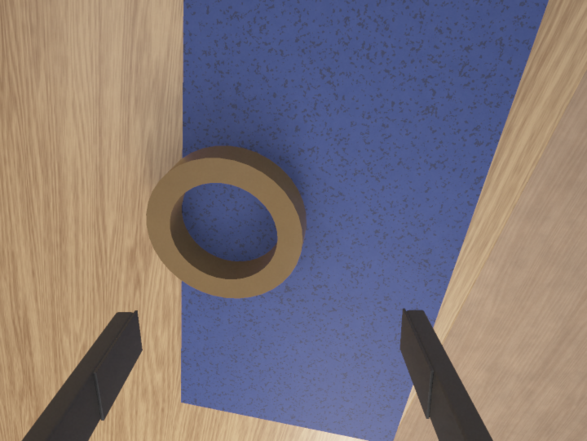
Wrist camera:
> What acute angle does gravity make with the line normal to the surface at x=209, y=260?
90°.
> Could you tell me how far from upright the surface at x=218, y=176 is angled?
90°.
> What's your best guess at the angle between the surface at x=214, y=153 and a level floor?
90°.
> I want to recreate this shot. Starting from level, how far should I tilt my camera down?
61°.
